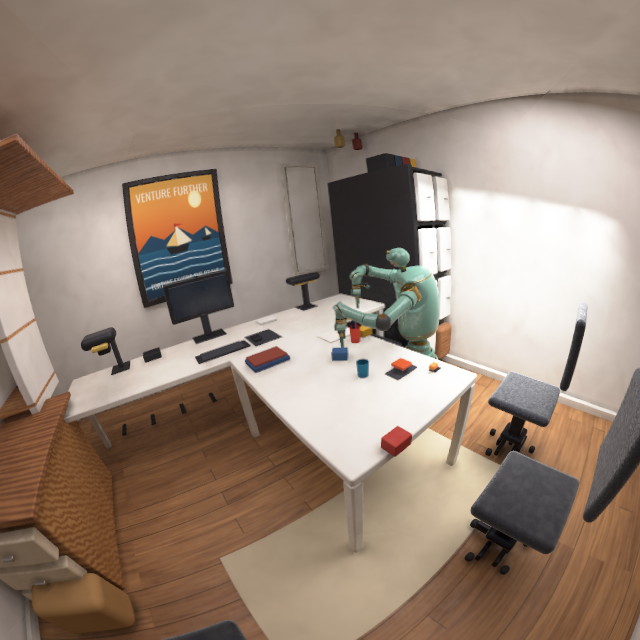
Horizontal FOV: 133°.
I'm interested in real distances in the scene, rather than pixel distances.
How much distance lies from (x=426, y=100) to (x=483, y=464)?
9.783 ft

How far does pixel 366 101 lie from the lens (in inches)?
74.10

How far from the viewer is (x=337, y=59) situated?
3.907 feet

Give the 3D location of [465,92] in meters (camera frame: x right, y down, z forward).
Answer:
(1.212, -1.895, 1.508)

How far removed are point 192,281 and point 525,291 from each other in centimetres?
291.7

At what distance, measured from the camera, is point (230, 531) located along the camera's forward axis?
1.26 metres

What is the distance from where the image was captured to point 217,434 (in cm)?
215.7

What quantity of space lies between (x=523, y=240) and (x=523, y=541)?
220.9cm

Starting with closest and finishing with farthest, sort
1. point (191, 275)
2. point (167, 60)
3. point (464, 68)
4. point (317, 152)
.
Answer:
point (167, 60) < point (464, 68) < point (191, 275) < point (317, 152)

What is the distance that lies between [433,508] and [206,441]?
1833 millimetres

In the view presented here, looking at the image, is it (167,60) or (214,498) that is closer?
(167,60)

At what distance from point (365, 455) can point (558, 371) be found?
2180mm

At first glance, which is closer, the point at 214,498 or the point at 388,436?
the point at 388,436

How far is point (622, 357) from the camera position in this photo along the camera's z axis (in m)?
1.25

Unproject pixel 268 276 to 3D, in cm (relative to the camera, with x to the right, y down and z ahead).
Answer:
(-66.1, -55.9, 346.7)

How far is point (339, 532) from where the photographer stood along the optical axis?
4.054 feet

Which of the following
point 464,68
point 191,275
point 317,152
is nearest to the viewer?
point 464,68

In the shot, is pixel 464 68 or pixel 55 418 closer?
pixel 55 418

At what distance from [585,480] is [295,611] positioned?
1971 millimetres

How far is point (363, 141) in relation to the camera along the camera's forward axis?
2.91 meters

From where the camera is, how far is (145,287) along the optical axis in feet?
8.52

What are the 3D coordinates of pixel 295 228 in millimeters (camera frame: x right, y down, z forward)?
(-323, -1206, 3487)

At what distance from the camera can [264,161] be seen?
3.04m
